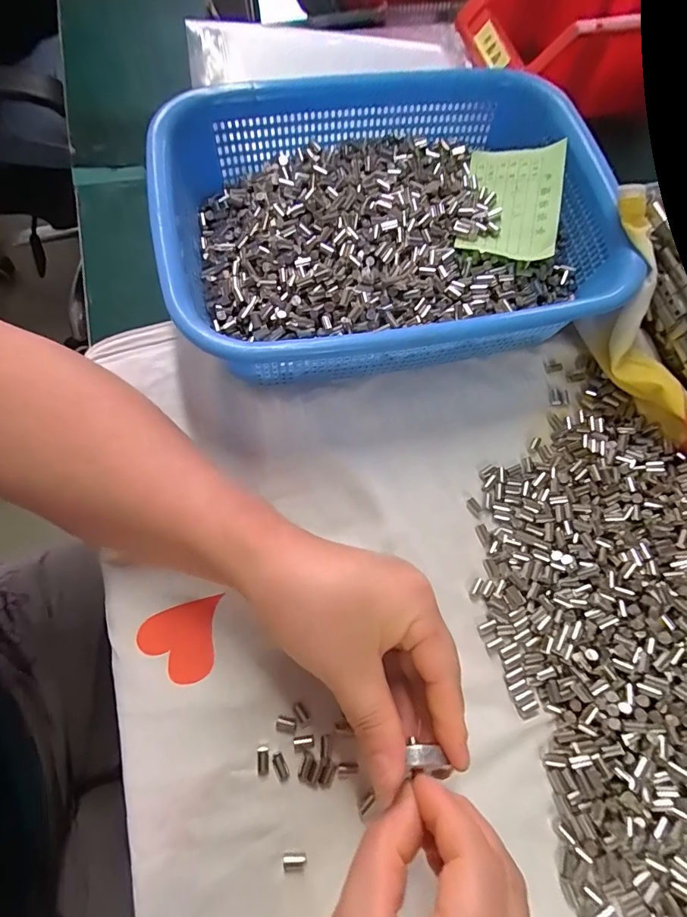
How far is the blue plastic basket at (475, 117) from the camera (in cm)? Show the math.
Opposite edges: (153, 248), (616, 191)
Physical span ≈ 31.7 cm
Apparent span = √((616 - 153)² + (248 - 191)²) = 466 px
Focal length ≈ 440 px
Depth = focal length · physical span / apparent span = 440 · 31.7 / 466 = 29.9 cm
